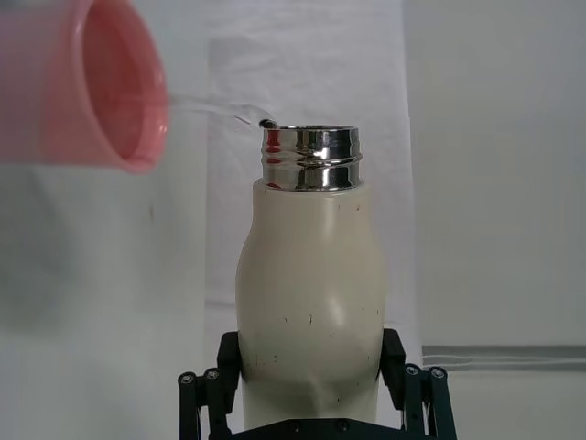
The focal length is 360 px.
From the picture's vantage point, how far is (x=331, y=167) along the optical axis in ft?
0.410

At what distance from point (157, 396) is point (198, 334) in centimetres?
12.2

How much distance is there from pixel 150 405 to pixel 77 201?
20.2 centimetres

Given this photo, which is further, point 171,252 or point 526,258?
point 526,258

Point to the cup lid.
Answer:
[87, 82]

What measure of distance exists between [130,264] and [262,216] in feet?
0.697

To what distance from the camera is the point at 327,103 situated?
573mm

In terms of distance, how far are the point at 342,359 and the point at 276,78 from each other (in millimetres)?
532

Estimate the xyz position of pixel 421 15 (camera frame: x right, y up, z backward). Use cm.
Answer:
(28.0, 47.0, -79.7)

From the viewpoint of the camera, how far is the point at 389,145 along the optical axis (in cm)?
56.2

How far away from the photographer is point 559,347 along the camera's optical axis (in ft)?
2.400

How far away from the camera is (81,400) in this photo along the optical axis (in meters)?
0.232

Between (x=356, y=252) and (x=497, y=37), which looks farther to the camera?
(x=497, y=37)

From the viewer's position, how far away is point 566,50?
0.756 meters

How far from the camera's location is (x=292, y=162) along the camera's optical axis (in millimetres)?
125

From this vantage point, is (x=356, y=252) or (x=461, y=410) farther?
(x=461, y=410)

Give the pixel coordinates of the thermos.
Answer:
(310, 303)

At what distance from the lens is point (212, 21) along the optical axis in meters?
0.597

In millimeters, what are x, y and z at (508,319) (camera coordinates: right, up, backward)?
(439, -194, -740)
